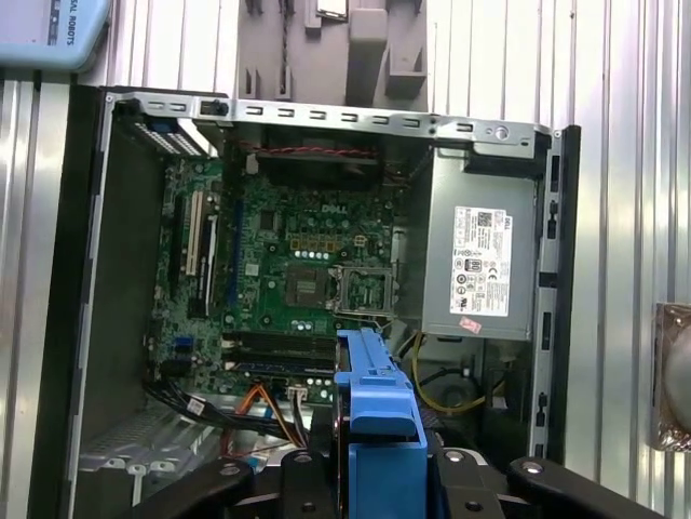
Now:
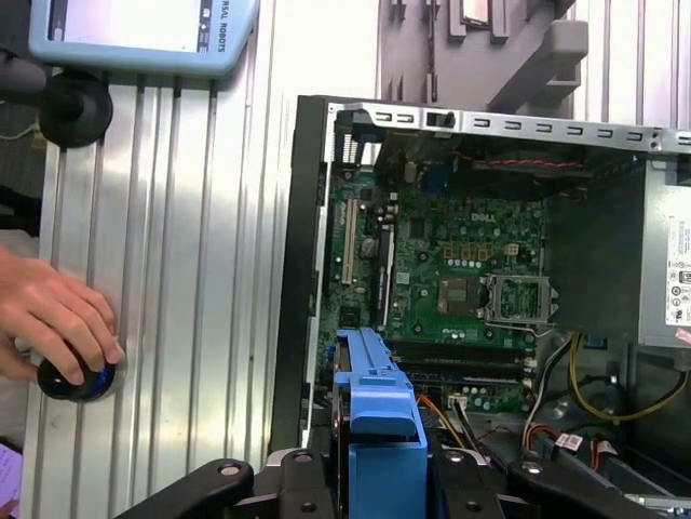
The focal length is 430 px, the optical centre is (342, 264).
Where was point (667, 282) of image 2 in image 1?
[453, 270]
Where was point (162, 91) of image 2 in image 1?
[22, 84]
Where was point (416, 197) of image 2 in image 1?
[266, 189]
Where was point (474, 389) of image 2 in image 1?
[318, 381]
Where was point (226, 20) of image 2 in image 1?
[75, 13]
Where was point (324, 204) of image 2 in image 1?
[100, 193]
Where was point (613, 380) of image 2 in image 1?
[466, 372]
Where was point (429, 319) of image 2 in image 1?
[277, 311]
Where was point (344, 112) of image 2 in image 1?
[125, 102]
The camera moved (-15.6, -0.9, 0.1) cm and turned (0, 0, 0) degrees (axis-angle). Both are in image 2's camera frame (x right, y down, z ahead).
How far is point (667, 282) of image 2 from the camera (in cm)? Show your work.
Match in image 1: (453, 270)
Lens distortion: small
With the camera's turn undone = (453, 270) rotated by (0, 0, 0) degrees = (453, 270)
Parallax in x = 453 - 667 = -214 px
Pixels from centre = 453 - 342 = 111 px
Depth = (focal length · move right - pixels from centre · move ahead) / parallax = (430 · (-15.6) - 111 · 0.1) / (-214) = (-6708 - 11.1) / (-214) = -6719.1 / (-214) = 31.4 cm
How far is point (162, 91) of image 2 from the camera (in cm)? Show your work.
Match in image 1: (22, 84)
Lens distortion: small
With the camera's turn undone = (22, 84) rotated by (0, 0, 0) degrees = (22, 84)
Parallax in x = 22 - 162 = -140 px
Pixels from centre = 22 - 342 = -320 px
Depth = (focal length · move right - pixels from centre · move ahead) / parallax = (430 · (-15.6) - (-320) · 0.1) / (-140) = (-6708 - (-32)) / (-140) = -6676 / (-140) = 47.7 cm
